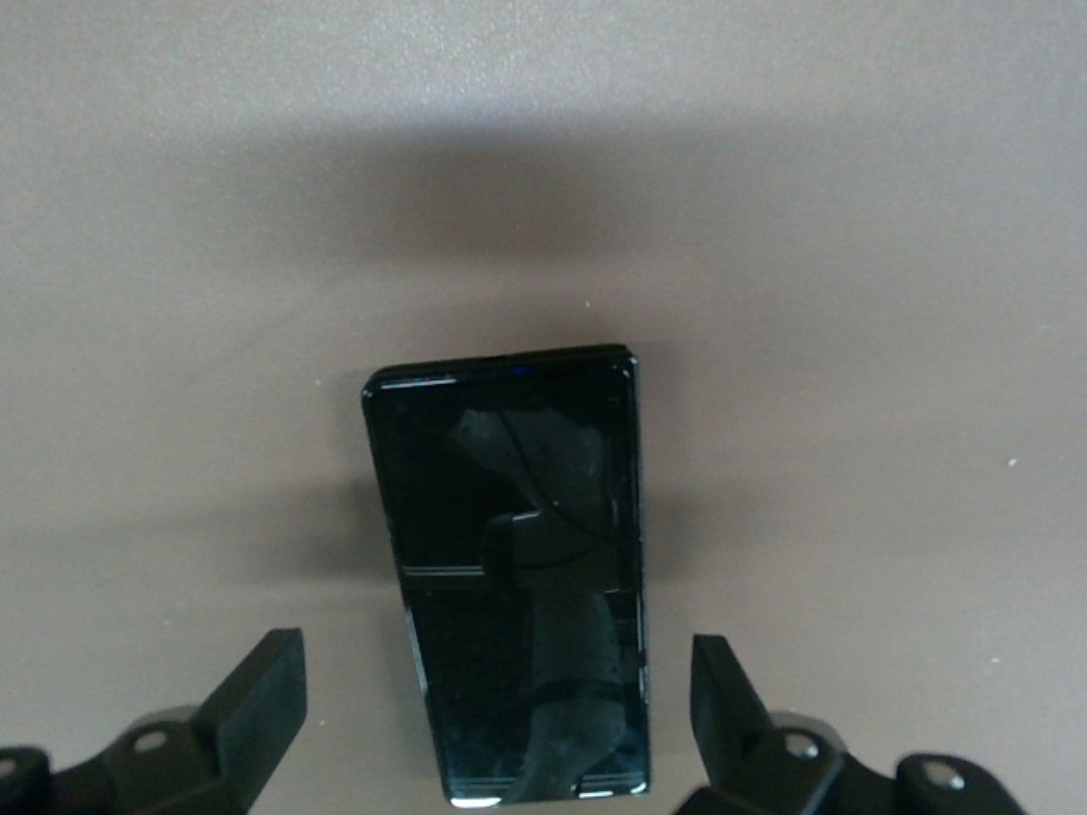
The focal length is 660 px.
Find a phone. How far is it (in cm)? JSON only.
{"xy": [506, 459], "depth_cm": 17.5}
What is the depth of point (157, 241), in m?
0.158
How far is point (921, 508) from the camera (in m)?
0.200
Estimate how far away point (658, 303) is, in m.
0.171
